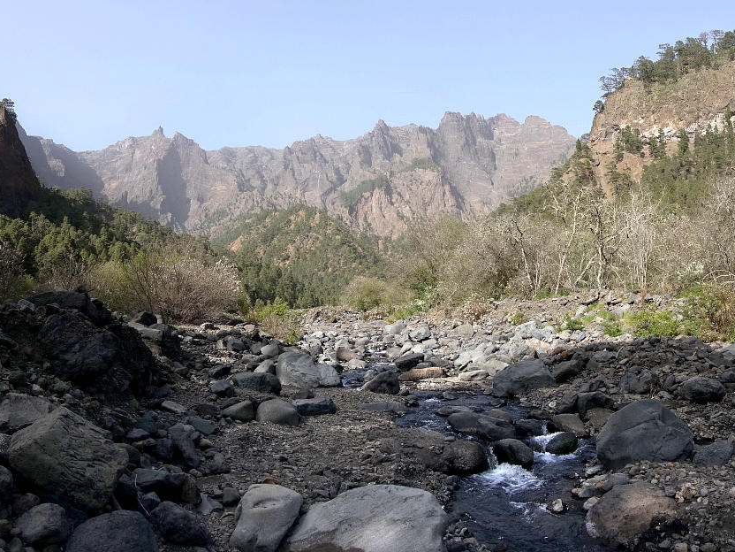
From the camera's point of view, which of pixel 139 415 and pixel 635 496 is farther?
pixel 139 415

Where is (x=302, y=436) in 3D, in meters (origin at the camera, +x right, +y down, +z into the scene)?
(-0.72, 1.88, 7.61)

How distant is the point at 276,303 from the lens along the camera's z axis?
22321 millimetres

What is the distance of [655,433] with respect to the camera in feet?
21.7

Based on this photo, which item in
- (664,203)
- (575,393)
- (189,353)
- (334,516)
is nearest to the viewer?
(334,516)

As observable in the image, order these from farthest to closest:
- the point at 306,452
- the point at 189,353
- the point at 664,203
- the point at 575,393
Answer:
the point at 664,203, the point at 189,353, the point at 575,393, the point at 306,452

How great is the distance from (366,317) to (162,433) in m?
21.8

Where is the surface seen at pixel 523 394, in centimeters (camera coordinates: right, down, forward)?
(268, 201, 1052)

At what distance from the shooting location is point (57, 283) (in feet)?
60.7

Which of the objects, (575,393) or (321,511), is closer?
(321,511)

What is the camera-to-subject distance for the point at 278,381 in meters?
10.2

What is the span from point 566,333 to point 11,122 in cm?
7964

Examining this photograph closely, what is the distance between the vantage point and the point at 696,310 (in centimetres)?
1275

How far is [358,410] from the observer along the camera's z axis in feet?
30.6

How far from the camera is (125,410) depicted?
7.44 meters

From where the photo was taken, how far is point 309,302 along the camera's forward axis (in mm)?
63666

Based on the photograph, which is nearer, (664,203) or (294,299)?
(664,203)

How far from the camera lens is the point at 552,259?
23364mm

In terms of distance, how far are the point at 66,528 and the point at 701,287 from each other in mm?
13554

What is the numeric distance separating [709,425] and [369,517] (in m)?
4.71

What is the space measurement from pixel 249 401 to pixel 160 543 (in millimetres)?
3783

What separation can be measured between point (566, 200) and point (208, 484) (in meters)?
19.6

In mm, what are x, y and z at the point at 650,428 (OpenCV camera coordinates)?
(3150, 1693, 6686)
